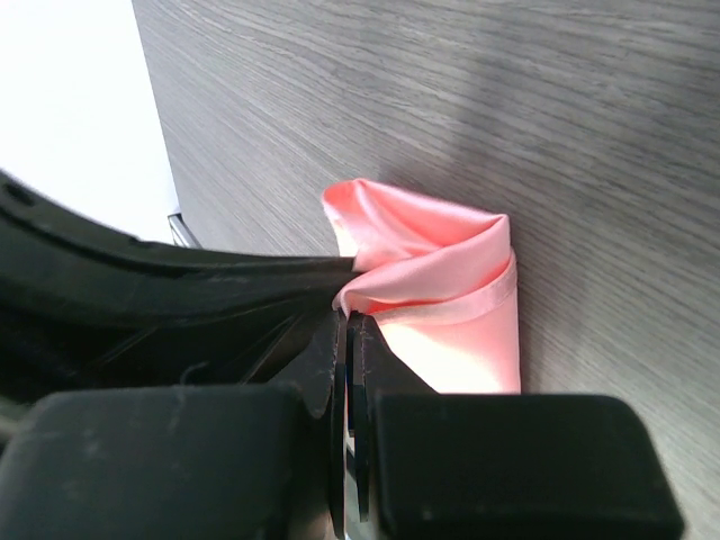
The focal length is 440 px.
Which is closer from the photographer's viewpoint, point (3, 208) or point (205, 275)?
point (3, 208)

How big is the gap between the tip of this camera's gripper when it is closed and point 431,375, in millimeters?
37

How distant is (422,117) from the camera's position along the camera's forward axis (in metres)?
0.158

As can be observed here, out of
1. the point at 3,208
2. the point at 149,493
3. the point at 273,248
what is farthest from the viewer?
the point at 273,248

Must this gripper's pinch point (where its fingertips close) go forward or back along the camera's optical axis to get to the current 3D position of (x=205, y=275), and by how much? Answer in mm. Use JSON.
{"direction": "back", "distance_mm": 21}

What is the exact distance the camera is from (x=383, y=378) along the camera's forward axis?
0.286 ft

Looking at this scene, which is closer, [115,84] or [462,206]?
[462,206]

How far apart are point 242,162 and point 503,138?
232 millimetres

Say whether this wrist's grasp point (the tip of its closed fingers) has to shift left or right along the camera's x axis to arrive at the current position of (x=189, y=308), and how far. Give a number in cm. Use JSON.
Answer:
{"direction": "left", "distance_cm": 4.2}

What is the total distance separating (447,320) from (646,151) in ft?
0.234

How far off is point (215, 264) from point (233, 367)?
32 mm

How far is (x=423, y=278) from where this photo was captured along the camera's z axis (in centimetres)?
13.8

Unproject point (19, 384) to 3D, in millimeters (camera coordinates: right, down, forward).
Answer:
(-69, 23, 88)

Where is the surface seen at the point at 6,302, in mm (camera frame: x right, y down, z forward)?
(-69, 6, 84)

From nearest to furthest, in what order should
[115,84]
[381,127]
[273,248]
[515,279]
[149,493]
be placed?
[149,493] < [515,279] < [381,127] < [273,248] < [115,84]

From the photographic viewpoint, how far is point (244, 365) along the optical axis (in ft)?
0.455

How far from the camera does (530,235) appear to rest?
13.8cm

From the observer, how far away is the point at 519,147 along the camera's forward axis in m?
0.130

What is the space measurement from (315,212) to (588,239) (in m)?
0.161

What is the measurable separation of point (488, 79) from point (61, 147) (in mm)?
540

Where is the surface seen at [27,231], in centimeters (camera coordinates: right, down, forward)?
(-7.6, -0.9, 9.9)

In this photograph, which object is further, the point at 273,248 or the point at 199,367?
the point at 273,248

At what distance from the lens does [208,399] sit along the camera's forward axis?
0.033 m

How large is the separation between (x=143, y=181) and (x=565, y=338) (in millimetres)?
583

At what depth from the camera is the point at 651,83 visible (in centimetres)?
9.6

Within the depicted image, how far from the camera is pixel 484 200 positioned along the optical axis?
0.485 feet

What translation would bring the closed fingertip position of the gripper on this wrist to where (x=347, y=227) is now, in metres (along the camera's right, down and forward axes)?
(-0.003, -0.034, 0.025)
